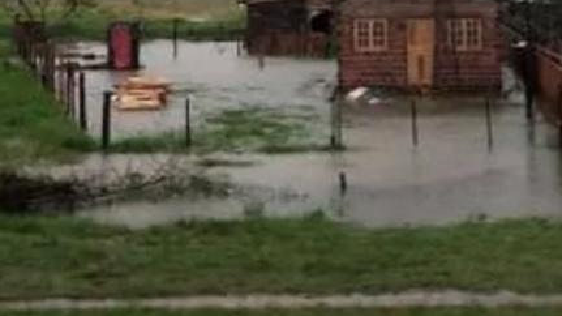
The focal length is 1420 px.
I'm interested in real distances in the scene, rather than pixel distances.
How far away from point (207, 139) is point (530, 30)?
16.8 m

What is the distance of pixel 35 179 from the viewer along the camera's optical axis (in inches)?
944

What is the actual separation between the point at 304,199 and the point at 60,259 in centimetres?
965

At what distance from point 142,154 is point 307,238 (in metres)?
14.0

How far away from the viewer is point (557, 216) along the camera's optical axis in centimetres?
2136

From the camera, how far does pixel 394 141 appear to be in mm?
32671

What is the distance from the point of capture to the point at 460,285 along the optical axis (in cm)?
1210

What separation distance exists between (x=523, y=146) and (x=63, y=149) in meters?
10.2

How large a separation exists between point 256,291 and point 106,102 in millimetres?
20006

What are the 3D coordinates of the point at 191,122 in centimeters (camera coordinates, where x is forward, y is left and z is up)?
(3737, 237, 94)

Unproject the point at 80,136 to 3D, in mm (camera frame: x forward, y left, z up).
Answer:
(32226, 4548, 487)

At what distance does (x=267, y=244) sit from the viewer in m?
15.7

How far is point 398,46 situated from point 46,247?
32.7 metres

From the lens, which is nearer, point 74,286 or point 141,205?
point 74,286

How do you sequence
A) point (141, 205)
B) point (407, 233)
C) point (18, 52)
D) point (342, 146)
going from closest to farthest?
point (407, 233), point (141, 205), point (342, 146), point (18, 52)

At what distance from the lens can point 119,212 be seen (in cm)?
2203

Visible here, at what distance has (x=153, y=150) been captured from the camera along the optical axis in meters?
30.7

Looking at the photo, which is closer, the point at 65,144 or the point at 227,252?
the point at 227,252

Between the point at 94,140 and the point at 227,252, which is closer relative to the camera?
the point at 227,252

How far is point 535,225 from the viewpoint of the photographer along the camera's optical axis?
59.6 ft

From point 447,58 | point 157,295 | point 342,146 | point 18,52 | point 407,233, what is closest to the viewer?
point 157,295

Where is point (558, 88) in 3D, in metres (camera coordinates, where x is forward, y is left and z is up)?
(35.58, -7.00, 1.76)

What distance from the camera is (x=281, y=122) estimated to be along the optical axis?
37320 millimetres
